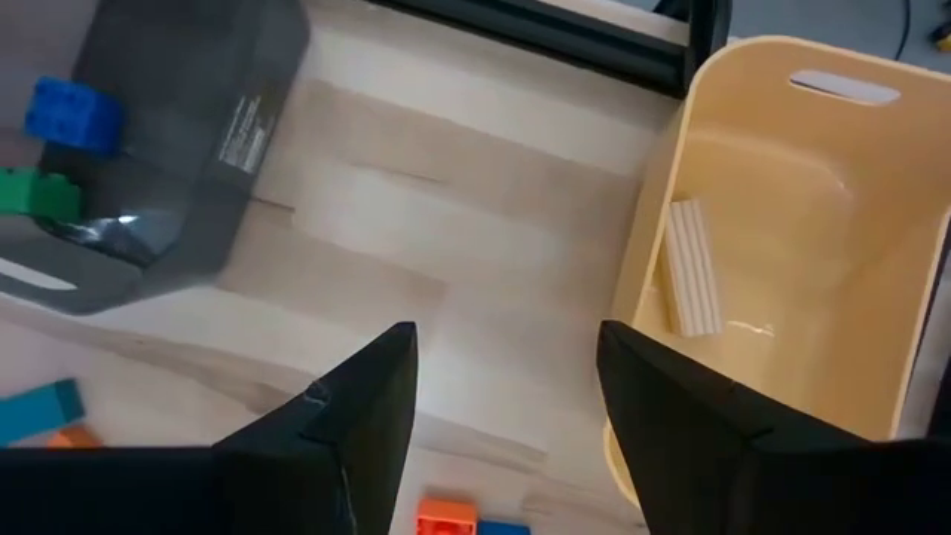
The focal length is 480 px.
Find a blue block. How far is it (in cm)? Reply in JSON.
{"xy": [75, 113], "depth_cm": 25.5}
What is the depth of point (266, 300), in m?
0.277
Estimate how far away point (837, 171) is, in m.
0.268
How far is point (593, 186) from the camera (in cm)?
27.7
